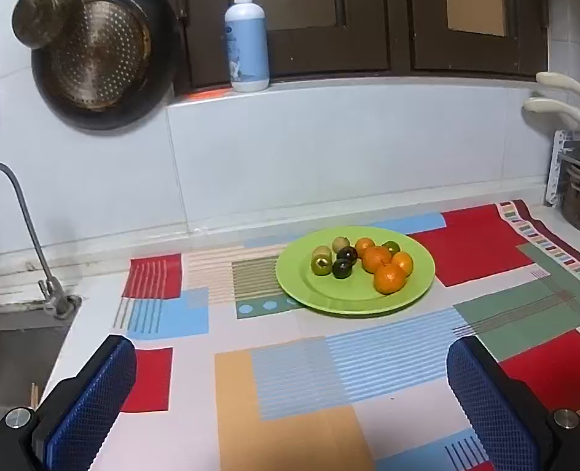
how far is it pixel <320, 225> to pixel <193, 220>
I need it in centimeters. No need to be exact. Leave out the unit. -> 20
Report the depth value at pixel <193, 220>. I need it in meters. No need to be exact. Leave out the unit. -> 0.59
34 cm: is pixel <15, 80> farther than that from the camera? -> yes
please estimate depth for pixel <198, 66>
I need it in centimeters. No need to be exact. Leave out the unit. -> 54
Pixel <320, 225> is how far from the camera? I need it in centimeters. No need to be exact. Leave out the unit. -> 61
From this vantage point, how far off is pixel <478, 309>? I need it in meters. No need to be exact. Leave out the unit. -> 0.42
